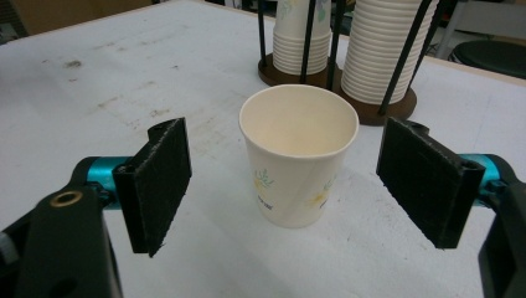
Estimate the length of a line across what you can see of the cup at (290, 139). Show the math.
Real size: about 8.8 cm
Edges: (260, 206), (314, 87)
Size in the image = sqrt((314 - 260)^2 + (206 - 87)^2) = 131 px
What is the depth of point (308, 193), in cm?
16.1
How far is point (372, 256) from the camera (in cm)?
17.6
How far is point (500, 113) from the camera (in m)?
0.29
